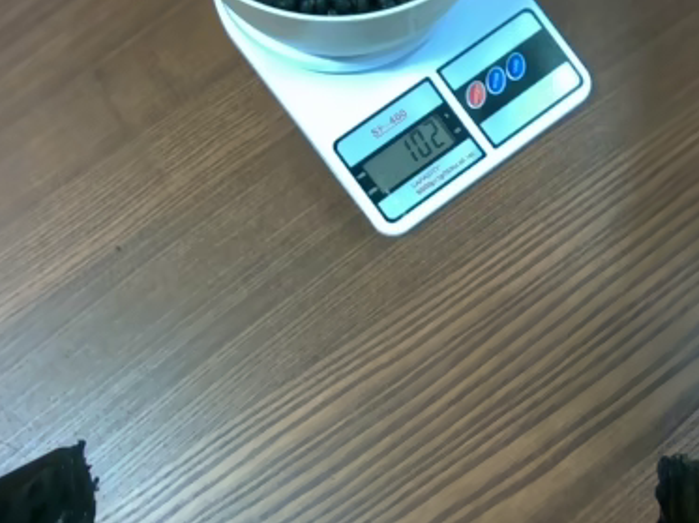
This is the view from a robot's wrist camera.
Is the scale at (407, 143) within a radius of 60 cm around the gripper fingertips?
Yes
